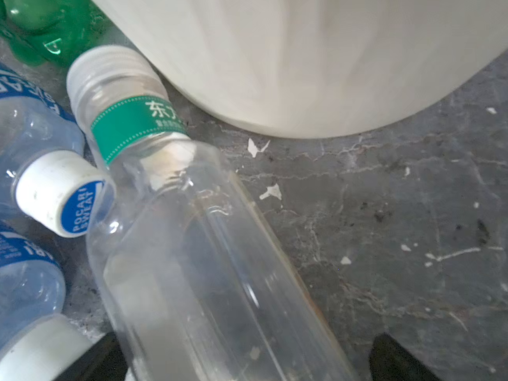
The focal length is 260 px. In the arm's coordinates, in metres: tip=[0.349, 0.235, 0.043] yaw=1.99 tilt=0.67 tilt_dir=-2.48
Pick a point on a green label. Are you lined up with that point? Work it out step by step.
Green label: pixel (138, 116)
Where the gripper would land if it went straight down: (258, 320)
Error right in the picture ≈ -0.039 m
Error up in the picture ≈ 0.079 m
Picture right, in the arm's axes = (cos(yaw), sin(yaw)) = (cos(1.99), sin(1.99)) = (-0.407, 0.913)
Picture up, in the arm's axes = (-sin(yaw), cos(yaw)) = (-0.913, -0.407)
Move = error right × picture right + error up × picture up = -0.039 × (-0.407, 0.913) + 0.079 × (-0.913, -0.407) = (-0.056, -0.068) m
Target = tip + move = (0.349, 0.235) + (-0.056, -0.068) = (0.293, 0.167) m
Distance to move = √((-0.056)² + (-0.068)²) = 0.088 m
Lined up (within 0.02 m)? 0.088 ≥ 0.02, so no
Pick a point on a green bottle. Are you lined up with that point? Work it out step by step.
Green bottle: pixel (19, 1)
Where the gripper would land if it went straight down: (258, 320)
Error right in the picture ≈ -0.102 m
Error up in the picture ≈ 0.136 m
Picture right, in the arm's axes = (cos(yaw), sin(yaw)) = (cos(1.99), sin(1.99)) = (-0.407, 0.913)
Picture up, in the arm's axes = (-sin(yaw), cos(yaw)) = (-0.913, -0.407)
Move = error right × picture right + error up × picture up = -0.102 × (-0.407, 0.913) + 0.136 × (-0.913, -0.407) = (-0.083, -0.148) m
Target = tip + move = (0.349, 0.235) + (-0.083, -0.148) = (0.266, 0.087) m
Distance to move = √((-0.083)² + (-0.148)²) = 0.170 m
Lined up (within 0.02 m)? 0.170 ≥ 0.02, so no
